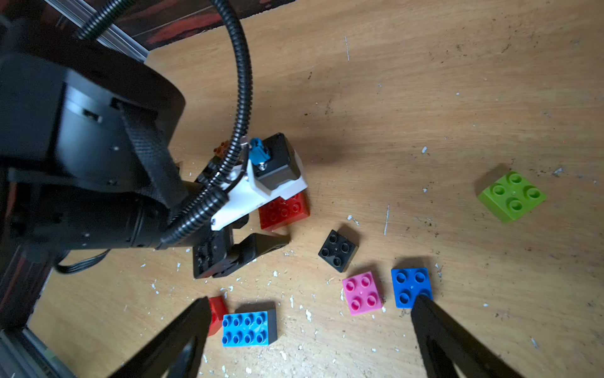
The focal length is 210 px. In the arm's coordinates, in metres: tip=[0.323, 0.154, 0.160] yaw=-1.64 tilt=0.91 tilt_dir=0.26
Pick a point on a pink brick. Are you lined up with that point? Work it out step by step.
Pink brick: pixel (362, 293)
Where the gripper would land, going straight down: (358, 291)
Offset right in the picture ~ 0.005 m
Offset up in the picture ~ -0.001 m
Picture right, in the arm's axes = (cos(yaw), sin(yaw)) = (cos(-1.64), sin(-1.64)) = (-0.069, -0.998)
Picture up, in the arm's axes = (-sin(yaw), cos(yaw)) = (0.998, -0.069)
Move = offset right * picture right + offset up * picture up = 0.005 * (-0.069, -0.998) + (-0.001) * (0.998, -0.069) = (-0.001, -0.005) m
New position = tip + move = (0.323, 0.154) + (-0.001, -0.005) = (0.322, 0.149) m
Distance to move = sqrt((-0.001)**2 + (-0.005)**2) = 0.005 m
Lined up (within 0.02 m)? 0.005 < 0.02, so yes
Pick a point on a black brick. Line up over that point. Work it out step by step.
Black brick: pixel (338, 250)
Where the gripper would land, going straight down: (358, 291)
Offset right in the picture ~ -0.017 m
Offset up in the picture ~ 0.038 m
Picture right, in the arm's axes = (cos(yaw), sin(yaw)) = (cos(-1.64), sin(-1.64)) = (-0.069, -0.998)
Picture up, in the arm's axes = (-sin(yaw), cos(yaw)) = (0.998, -0.069)
Move = offset right * picture right + offset up * picture up = -0.017 * (-0.069, -0.998) + 0.038 * (0.998, -0.069) = (0.039, 0.014) m
New position = tip + move = (0.323, 0.154) + (0.039, 0.014) = (0.362, 0.168) m
Distance to move = sqrt(0.039**2 + 0.014**2) = 0.041 m
Lined up before the move (within 0.02 m)? 0.041 >= 0.02, so no
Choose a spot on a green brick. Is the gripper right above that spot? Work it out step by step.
Green brick: pixel (511, 196)
Where the gripper would land, going straight down: (358, 291)
Offset right in the picture ~ 0.140 m
Offset up in the picture ~ 0.075 m
Picture right, in the arm's axes = (cos(yaw), sin(yaw)) = (cos(-1.64), sin(-1.64)) = (-0.069, -0.998)
Picture up, in the arm's axes = (-sin(yaw), cos(yaw)) = (0.998, -0.069)
Move = offset right * picture right + offset up * picture up = 0.140 * (-0.069, -0.998) + 0.075 * (0.998, -0.069) = (0.065, -0.145) m
New position = tip + move = (0.323, 0.154) + (0.065, -0.145) = (0.388, 0.009) m
Distance to move = sqrt(0.065**2 + (-0.145)**2) = 0.159 m
Lined up (within 0.02 m)? 0.159 >= 0.02, so no
